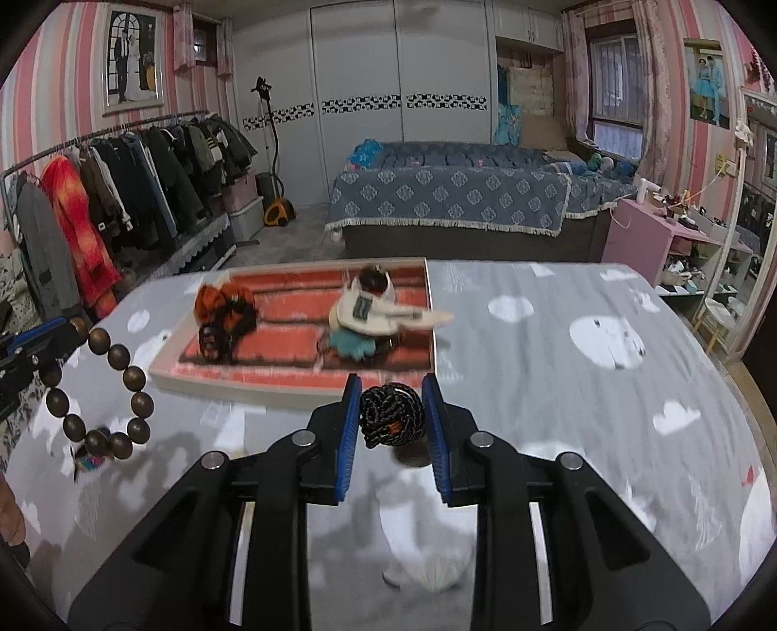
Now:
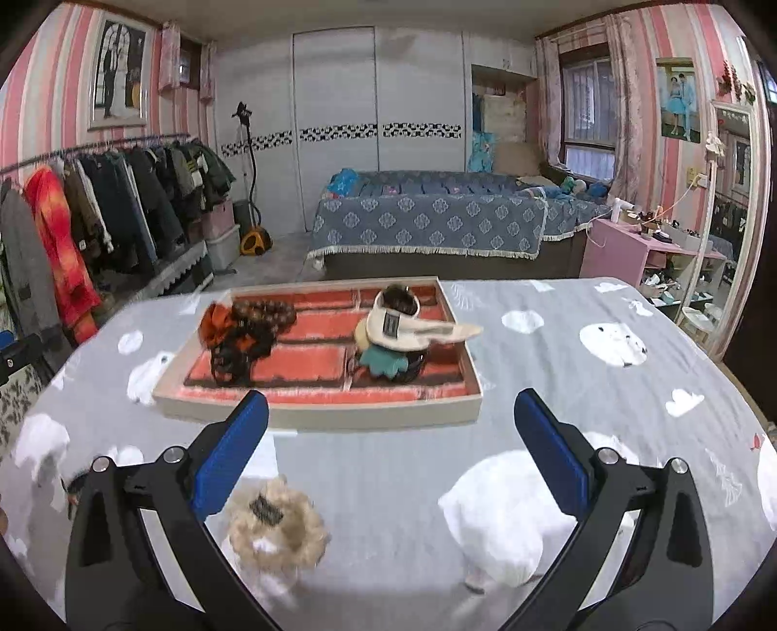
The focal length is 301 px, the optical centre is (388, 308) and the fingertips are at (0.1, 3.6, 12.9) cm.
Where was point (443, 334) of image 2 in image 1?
[413, 319]
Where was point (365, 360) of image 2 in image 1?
[334, 342]
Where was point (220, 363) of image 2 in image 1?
[210, 342]
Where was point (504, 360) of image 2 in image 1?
[480, 350]
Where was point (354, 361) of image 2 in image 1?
[324, 343]
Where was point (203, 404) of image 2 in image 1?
[189, 382]
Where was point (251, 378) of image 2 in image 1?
[234, 357]
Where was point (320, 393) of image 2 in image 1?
[292, 374]
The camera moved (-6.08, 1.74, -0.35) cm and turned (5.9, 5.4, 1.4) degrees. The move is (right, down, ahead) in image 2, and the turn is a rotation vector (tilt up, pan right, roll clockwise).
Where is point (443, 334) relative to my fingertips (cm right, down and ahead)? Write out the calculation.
In image 1: (413, 319)
Lens distortion: small
Corrected for the turn = (413, 319) rotated by (-5.9, -5.4, -1.4) degrees = (385, 350)
Shift in x = 385 - 443 = -58 px
Pixels from centre = 385 - 388 = -3 px
Depth = (focal length * move right - pixels from centre * move ahead) / shift = (301 * (-6.08) - (-3) * (-0.35)) / (-58) = (-1830.08 - 1.05) / (-58) = -1831.13 / (-58) = 31.6 cm
Right of the camera = (x - centre x) * depth / focal length = (443 - 388) * 31.6 / 301 = 5.8 cm
Down from the camera = (y - centre y) * depth / focal length = (334 - 308) * 31.6 / 301 = 2.7 cm
Offset = (right, down, depth) - fingertips = (5.8, 2.7, 31.6) - (0.1, 3.6, 12.9) = (5.7, -0.9, 18.7) cm
Between the fingers? no
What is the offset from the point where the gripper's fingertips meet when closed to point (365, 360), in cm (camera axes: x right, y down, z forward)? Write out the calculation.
In image 1: (334, 342)
Lens distortion: small
Corrected for the turn = (334, 342) rotated by (-5.9, -5.4, -1.4) degrees = (304, 377)
Shift in x = 304 - 365 = -61 px
Pixels from centre = 304 - 388 = -84 px
Depth = (focal length * move right - pixels from centre * move ahead) / shift = (301 * (-6.08) - (-84) * (-0.35)) / (-61) = (-1830.08 - 29.4) / (-61) = -1859.48 / (-61) = 30.5 cm
Right of the camera = (x - centre x) * depth / focal length = (365 - 388) * 30.5 / 301 = -2.3 cm
Down from the camera = (y - centre y) * depth / focal length = (360 - 308) * 30.5 / 301 = 5.3 cm
Offset = (right, down, depth) - fingertips = (-2.3, 5.3, 30.5) - (0.1, 3.6, 12.9) = (-2.4, 1.7, 17.6) cm
Between the fingers? no
